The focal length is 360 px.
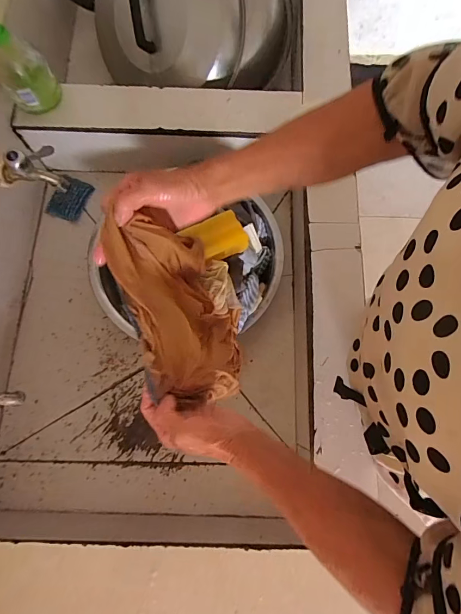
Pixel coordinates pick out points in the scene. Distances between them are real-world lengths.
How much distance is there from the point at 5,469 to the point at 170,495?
298mm

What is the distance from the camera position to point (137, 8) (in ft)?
2.265

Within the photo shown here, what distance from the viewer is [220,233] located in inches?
22.63

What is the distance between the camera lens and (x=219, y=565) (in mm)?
495

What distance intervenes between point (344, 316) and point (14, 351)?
2.024 ft

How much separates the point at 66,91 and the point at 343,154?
0.606m

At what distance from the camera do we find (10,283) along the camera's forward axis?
2.376 feet

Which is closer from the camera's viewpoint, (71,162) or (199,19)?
(199,19)

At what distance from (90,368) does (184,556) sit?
0.376 m

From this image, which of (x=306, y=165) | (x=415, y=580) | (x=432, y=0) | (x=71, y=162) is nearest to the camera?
(x=415, y=580)

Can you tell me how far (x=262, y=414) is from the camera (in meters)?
0.692

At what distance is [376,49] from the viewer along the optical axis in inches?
55.41

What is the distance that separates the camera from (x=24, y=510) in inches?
25.38

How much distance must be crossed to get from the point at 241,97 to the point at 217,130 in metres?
0.080

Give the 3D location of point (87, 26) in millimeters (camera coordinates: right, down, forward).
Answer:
(-333, -664, 898)

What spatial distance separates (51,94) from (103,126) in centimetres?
10.2

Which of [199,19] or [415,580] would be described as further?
[199,19]

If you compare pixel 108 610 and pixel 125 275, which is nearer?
pixel 125 275

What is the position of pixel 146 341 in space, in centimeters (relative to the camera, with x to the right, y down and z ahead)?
(-8.9, 3.8, 40.4)

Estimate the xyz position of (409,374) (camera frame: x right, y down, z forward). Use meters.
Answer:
(0.120, 0.045, 0.232)

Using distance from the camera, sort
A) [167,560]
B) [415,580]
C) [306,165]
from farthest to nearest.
1. [167,560]
2. [306,165]
3. [415,580]

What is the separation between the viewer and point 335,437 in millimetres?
545

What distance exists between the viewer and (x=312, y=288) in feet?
1.983
